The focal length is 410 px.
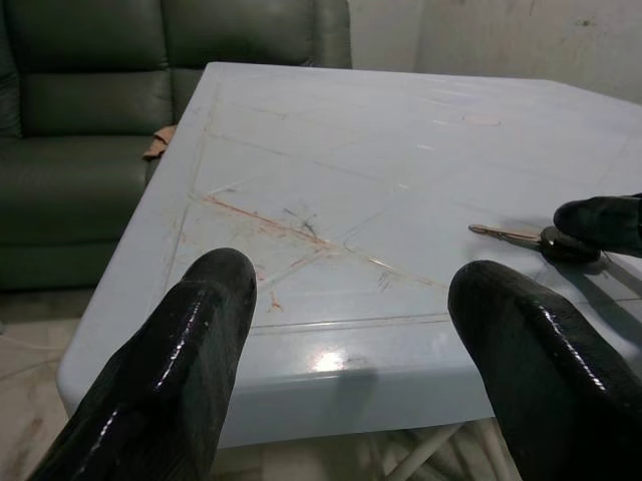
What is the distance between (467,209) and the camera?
1.014 feet

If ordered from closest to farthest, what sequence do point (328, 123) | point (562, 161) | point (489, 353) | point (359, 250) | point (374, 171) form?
point (489, 353), point (359, 250), point (374, 171), point (562, 161), point (328, 123)

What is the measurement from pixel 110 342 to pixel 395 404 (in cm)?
12.7

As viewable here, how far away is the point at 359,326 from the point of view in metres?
0.20

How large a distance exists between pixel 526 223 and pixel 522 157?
0.17 metres

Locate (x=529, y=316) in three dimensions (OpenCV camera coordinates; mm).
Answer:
(36, 14, 73)

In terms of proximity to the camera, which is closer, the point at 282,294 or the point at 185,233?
the point at 282,294

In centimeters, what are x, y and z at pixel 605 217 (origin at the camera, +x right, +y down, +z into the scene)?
(14.9, -1.0, 21.7)

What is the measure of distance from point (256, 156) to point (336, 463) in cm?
77.0

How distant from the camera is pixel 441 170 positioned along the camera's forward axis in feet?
1.25

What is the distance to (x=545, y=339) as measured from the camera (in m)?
0.07

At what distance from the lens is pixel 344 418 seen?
17.5 centimetres

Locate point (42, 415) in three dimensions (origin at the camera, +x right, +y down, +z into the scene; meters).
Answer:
(-0.662, 0.418, 0.964)

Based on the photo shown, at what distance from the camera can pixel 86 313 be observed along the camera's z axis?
7.76 inches

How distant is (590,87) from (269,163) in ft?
3.12

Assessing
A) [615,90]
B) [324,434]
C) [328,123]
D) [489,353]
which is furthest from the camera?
[615,90]

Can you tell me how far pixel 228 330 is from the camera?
3.19 inches

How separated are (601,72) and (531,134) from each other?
0.63 m

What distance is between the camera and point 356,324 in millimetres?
197

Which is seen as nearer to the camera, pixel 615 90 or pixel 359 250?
pixel 359 250

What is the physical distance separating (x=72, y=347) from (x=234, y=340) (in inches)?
5.14

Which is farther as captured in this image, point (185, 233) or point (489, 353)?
point (185, 233)

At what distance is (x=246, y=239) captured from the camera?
0.26 meters
